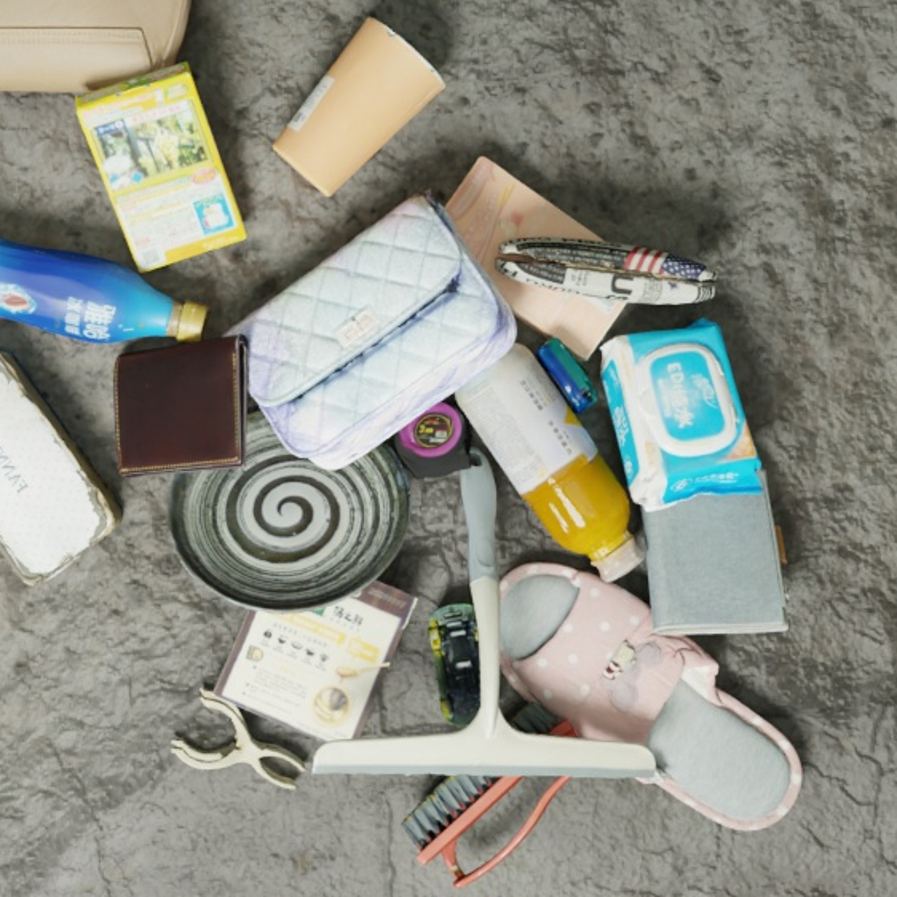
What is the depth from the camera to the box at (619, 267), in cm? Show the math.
Edge pixels: (495, 257), (716, 288)
True size across the view ≈ 16.4 cm
Apparent size = √((716 - 495)² + (288 - 257)²) = 223 px
Focal length ≈ 1460 px
Depth = focal length · true size / apparent size = 1460 · 16.4 / 223 = 107.4 cm
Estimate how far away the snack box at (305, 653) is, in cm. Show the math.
Edge pixels: (382, 583), (308, 737)
True size across the view ≈ 12.8 cm
Apparent size = √((382 - 308)² + (737 - 583)²) = 171 px
Depth = focal length · true size / apparent size = 1460 · 12.8 / 171 = 109.3 cm
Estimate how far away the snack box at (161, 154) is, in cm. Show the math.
Edge pixels: (129, 78), (191, 257)
True size across the view ≈ 14.0 cm
Apparent size = √((191 - 129)² + (257 - 78)²) = 189 px
Depth = focal length · true size / apparent size = 1460 · 14.0 / 189 = 108.1 cm
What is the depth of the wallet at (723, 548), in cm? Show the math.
Edge pixels: (714, 493), (714, 635)
True size across the view ≈ 10.7 cm
Apparent size = 635 - 493 = 142 px
Depth = focal length · true size / apparent size = 1460 · 10.7 / 142 = 110.0 cm
